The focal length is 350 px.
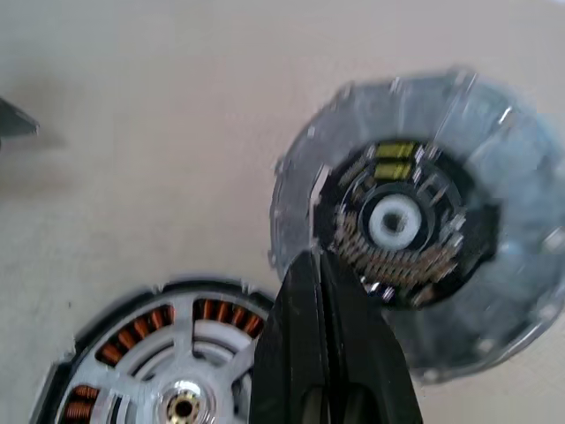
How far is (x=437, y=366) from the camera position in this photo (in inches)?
3.55

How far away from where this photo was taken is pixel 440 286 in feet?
0.31

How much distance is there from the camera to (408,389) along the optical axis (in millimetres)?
61

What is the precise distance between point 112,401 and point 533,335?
122 millimetres

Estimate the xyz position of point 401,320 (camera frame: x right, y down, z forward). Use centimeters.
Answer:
(3.5, 3.1, 9.8)

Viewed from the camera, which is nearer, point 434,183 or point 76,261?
point 434,183

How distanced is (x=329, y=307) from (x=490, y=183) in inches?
2.27

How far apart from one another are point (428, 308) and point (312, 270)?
37 millimetres

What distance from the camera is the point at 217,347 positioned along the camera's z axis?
4.61 inches

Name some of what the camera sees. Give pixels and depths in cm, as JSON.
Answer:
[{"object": "spoked rotor", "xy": [181, 366], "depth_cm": 11.4}]

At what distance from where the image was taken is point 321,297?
78 millimetres

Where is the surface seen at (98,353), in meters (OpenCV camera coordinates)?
(-0.059, 0.047, 0.113)

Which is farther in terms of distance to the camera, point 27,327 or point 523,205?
point 27,327

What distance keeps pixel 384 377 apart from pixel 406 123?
6.8cm

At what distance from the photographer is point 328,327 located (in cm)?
7.0

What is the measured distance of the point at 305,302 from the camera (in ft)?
0.24

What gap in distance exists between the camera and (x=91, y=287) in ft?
0.54
